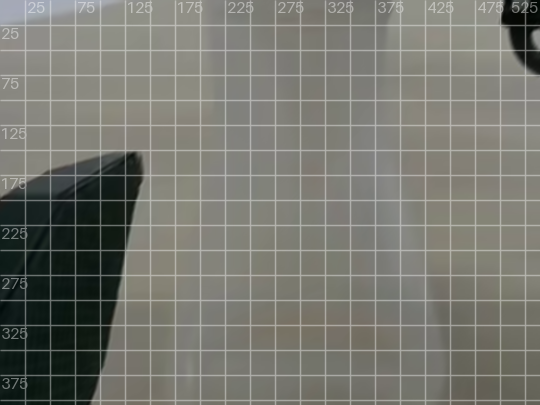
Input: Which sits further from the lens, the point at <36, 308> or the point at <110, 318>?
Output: The point at <110, 318>.
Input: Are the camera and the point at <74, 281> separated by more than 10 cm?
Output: No.
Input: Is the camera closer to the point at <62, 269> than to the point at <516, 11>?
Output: Yes.
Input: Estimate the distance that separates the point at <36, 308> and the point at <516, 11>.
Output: 16.1 cm.
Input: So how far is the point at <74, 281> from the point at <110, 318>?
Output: 1.6 cm.
